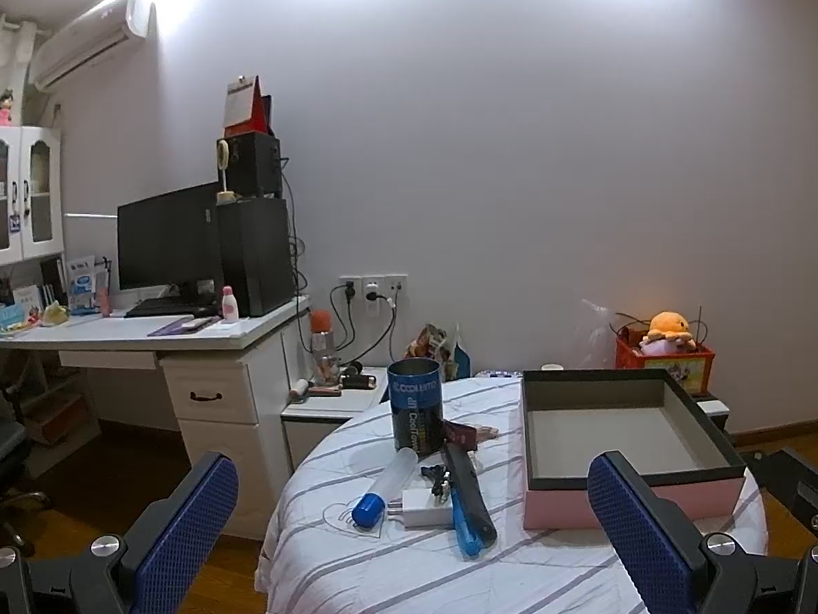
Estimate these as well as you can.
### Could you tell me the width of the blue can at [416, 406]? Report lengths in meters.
Approximately 0.062m.

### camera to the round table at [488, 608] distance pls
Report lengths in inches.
Approximately 10.9in.

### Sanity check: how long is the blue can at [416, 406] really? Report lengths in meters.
Approximately 0.127m.

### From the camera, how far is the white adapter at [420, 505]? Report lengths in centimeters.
Approximately 39.5cm.

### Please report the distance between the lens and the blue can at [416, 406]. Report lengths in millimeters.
Approximately 502mm.

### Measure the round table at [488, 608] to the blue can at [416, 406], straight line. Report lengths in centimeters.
Approximately 26.4cm.

